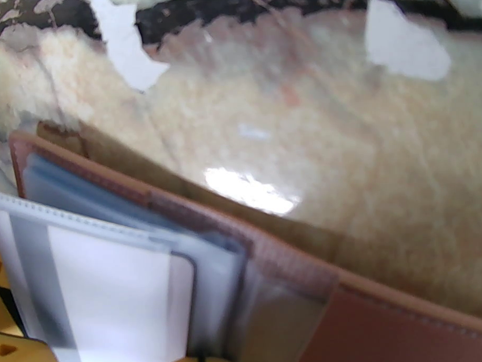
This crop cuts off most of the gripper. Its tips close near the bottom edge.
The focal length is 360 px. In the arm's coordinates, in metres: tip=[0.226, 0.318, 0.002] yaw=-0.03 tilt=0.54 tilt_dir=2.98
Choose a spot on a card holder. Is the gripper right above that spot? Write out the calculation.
Card holder: at (385, 361)
Going straight down, the gripper lands at: (214, 342)
Gap right in the image ≈ 0.043 m
Gap up in the image ≈ 0.024 m (measured parallel to the ground, though from here the point appears below the landing spot)
Image right, in the arm's axes = (cos(yaw), sin(yaw)) = (cos(-0.03), sin(-0.03)) = (1.000, -0.030)
Image up, in the arm's axes = (-sin(yaw), cos(yaw)) = (0.030, 1.000)
Move = gap right × image right + gap up × image up = 0.043 × (1.000, -0.030) + 0.024 × (0.030, 1.000) = (0.044, 0.023) m
New position = tip + move = (0.226, 0.318) + (0.044, 0.023) = (0.270, 0.341) m
Distance to move = √(0.044² + 0.023²) = 0.050 m
Lined up (within 0.02 m)? 0.050 ≥ 0.02, so no
